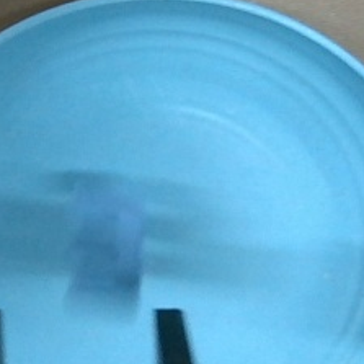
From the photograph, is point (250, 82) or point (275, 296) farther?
point (275, 296)

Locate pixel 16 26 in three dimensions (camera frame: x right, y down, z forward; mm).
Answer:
(-49, -46, 182)

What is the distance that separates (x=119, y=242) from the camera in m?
0.230

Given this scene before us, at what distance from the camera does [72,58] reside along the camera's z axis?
20.2cm

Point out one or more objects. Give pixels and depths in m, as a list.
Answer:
- blue plate [277, 208]: 0.232 m
- blurred blue letter [105, 240]: 0.229 m

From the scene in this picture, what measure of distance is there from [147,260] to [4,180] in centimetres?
6.0

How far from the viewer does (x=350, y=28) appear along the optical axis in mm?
219

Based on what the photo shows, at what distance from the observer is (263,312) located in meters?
0.244

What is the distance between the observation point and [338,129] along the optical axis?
22.0 centimetres

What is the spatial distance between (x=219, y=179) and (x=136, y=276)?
0.156 feet

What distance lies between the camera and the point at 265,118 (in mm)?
220

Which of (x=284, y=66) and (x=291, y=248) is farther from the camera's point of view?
(x=291, y=248)

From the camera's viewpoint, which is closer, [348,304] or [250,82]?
[250,82]

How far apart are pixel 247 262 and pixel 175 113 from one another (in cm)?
6.2

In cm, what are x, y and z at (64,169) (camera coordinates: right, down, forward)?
(-4.1, -0.5, 21.8)

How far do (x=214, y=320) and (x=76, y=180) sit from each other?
0.075 meters

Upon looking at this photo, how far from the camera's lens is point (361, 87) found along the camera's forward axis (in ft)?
0.671

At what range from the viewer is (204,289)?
0.240 meters
